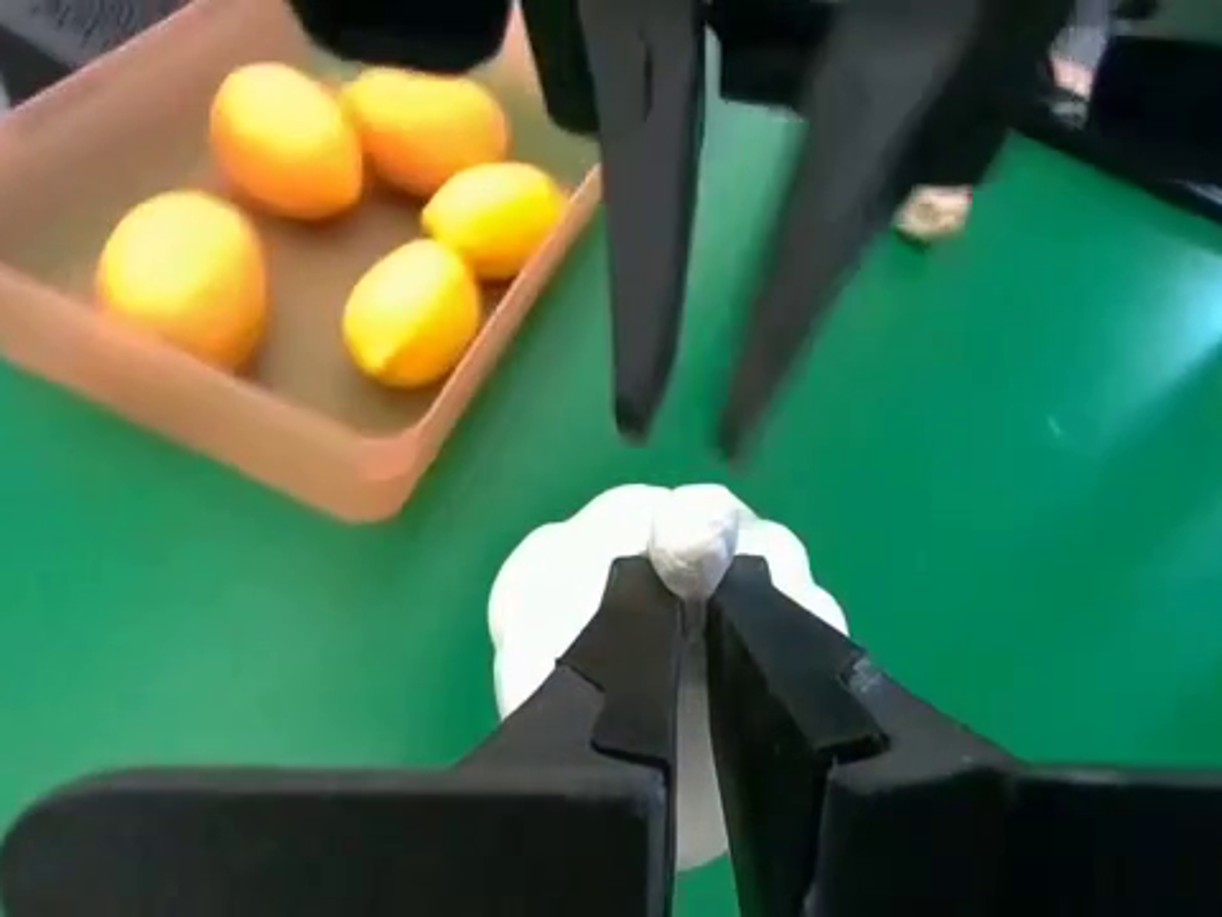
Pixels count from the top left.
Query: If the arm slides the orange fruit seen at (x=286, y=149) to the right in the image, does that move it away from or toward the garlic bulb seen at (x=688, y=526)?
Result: toward
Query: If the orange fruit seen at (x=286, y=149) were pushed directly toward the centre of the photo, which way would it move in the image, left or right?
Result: right
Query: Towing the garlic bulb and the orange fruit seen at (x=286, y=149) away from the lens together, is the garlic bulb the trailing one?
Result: yes
